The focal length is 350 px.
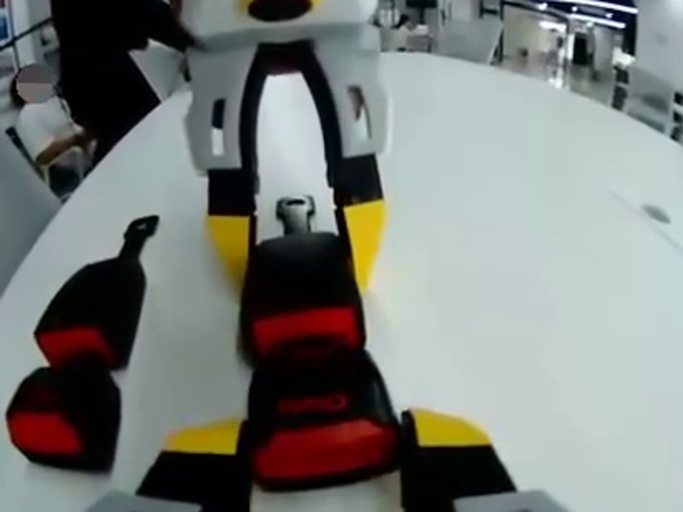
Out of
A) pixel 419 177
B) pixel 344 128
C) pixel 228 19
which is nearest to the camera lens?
pixel 228 19

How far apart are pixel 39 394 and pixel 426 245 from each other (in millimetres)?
228

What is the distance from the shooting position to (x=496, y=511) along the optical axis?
0.167ft

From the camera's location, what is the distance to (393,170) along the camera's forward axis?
31.7 centimetres

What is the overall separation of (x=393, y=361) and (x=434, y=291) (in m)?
0.053

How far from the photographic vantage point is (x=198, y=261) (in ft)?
0.708

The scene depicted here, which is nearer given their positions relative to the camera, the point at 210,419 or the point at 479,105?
the point at 210,419

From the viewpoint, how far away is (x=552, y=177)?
12.25 inches

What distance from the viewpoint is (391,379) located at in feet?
0.473

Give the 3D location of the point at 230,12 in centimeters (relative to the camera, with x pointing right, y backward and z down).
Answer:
(-3.5, -9.2, -8.2)

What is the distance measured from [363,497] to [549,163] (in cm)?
38.3

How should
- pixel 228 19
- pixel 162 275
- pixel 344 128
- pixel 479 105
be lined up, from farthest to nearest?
pixel 479 105 → pixel 162 275 → pixel 344 128 → pixel 228 19

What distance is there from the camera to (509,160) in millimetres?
341

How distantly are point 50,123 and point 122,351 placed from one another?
1737 mm

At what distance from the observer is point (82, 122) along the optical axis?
36.61 inches

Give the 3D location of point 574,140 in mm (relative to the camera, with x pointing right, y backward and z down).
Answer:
(351, -421, -172)

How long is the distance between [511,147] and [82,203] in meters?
0.504

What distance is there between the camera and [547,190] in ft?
0.945

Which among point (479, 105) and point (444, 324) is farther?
point (479, 105)

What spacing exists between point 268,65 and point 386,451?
170 mm

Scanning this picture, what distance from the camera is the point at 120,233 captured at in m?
0.251

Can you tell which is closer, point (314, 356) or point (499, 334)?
point (314, 356)

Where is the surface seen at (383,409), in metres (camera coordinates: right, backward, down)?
(0.014, -0.104, 0.049)
